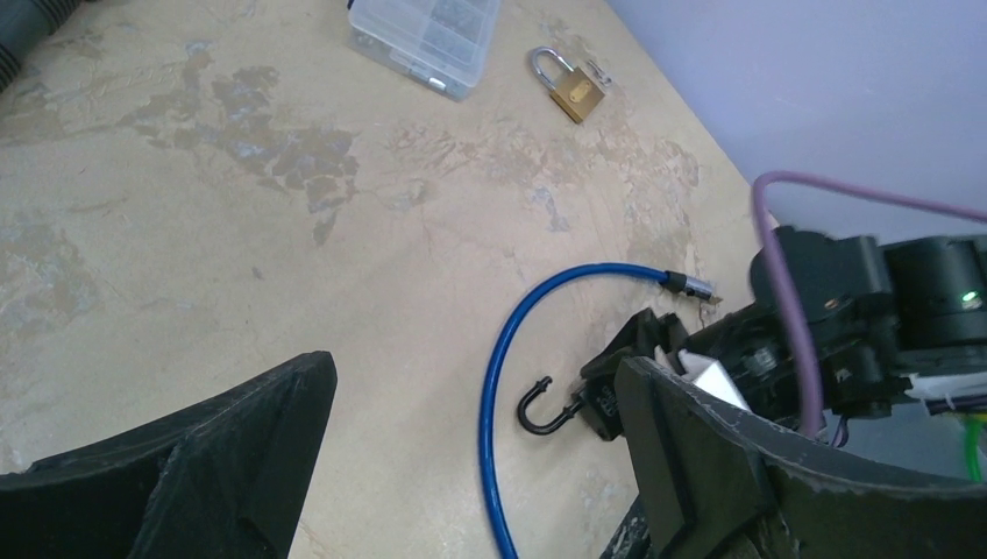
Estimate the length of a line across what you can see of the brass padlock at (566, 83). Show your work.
Actual size: about 10.4 cm
Edge pixels: (532, 50), (592, 109)
Apparent size = sqrt((592 - 532)^2 + (109 - 50)^2) = 84 px
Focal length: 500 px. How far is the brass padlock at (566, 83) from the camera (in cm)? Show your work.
Distance from the camera = focal length * actual size / apparent size = 500 * 10.4 / 84 = 61.9 cm
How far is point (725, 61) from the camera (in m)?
0.722
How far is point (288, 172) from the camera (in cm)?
42.3
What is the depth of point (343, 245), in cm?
42.6
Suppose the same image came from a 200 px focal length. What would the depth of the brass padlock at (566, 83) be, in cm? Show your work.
Distance from the camera = focal length * actual size / apparent size = 200 * 10.4 / 84 = 24.8 cm
